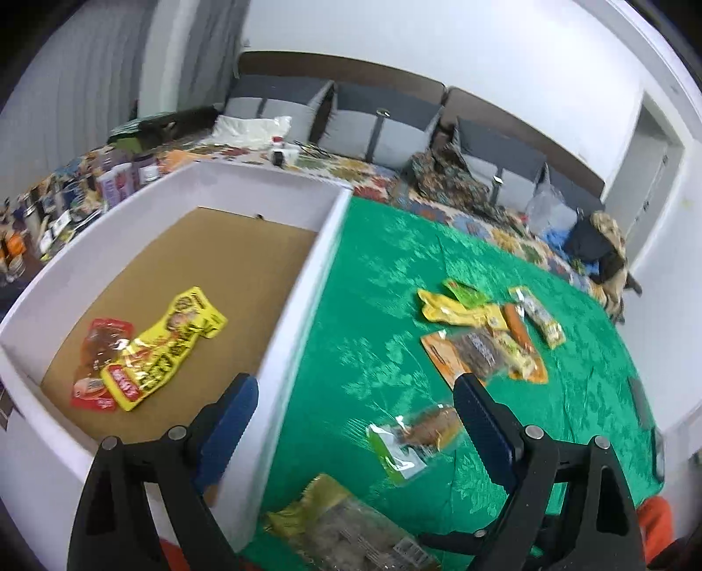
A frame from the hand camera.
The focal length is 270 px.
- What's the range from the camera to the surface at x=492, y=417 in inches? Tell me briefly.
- Maybe 2.9 inches.
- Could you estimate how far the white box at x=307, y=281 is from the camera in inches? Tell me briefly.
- Looks like 9.2 inches.
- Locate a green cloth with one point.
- x=386, y=272
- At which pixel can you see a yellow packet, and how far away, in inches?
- x=171, y=347, 9.0 inches
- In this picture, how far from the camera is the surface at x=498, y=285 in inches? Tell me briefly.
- Looks like 20.8 inches.
